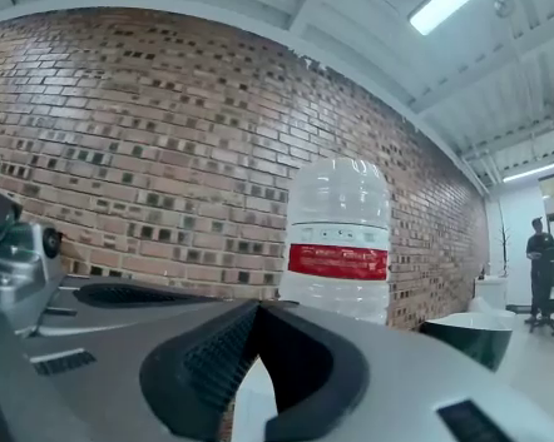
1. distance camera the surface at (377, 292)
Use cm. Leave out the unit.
32.2
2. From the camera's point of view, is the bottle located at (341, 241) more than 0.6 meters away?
No
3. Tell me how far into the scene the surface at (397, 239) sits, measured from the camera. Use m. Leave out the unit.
1.186
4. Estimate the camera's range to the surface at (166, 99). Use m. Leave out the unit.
0.654
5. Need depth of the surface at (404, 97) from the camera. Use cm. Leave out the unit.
170.1
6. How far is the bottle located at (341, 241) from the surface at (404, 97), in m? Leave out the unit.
2.398
